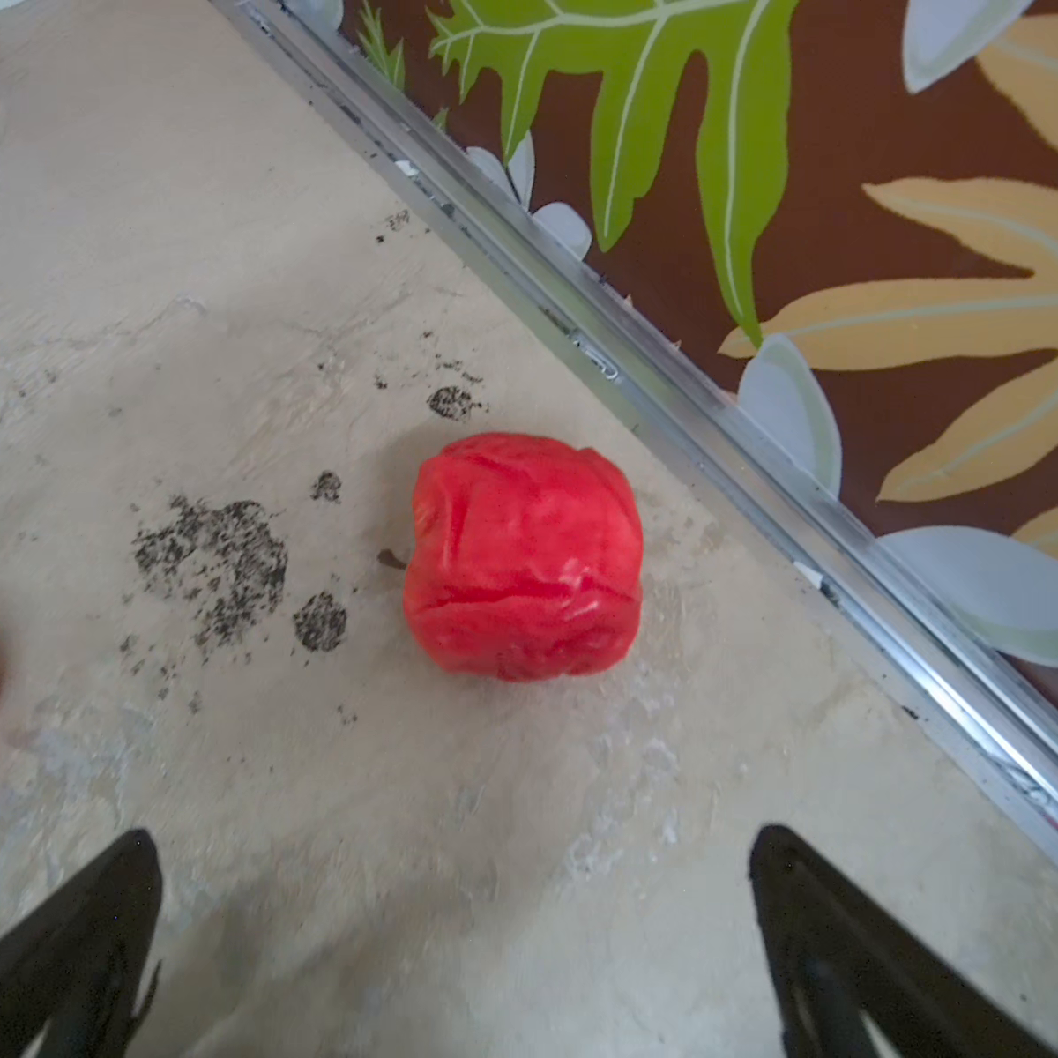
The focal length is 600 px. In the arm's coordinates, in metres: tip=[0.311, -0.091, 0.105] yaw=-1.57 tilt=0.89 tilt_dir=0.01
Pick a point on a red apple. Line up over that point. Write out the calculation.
Red apple: at (522, 556)
Where the gripper would land: (445, 841)
Gap right in the picture ~ 0.019 m
Gap up in the picture ~ 0.061 m
Picture right, in the arm's axes = (cos(yaw), sin(yaw)) = (cos(-1.57), sin(-1.57)) = (0.001, -1.000)
Picture up, in the arm's axes = (-sin(yaw), cos(yaw)) = (1.000, 0.001)
Move = gap right * picture right + gap up * picture up = 0.019 * (0.001, -1.000) + 0.061 * (1.000, 0.001) = (0.061, -0.019) m
New position = tip + move = (0.311, -0.091) + (0.061, -0.019) = (0.372, -0.110) m
Distance to move = sqrt(0.061**2 + (-0.019)**2) = 0.064 m
Lined up to begin with (within 0.02 m)? 0.064 >= 0.02, so no
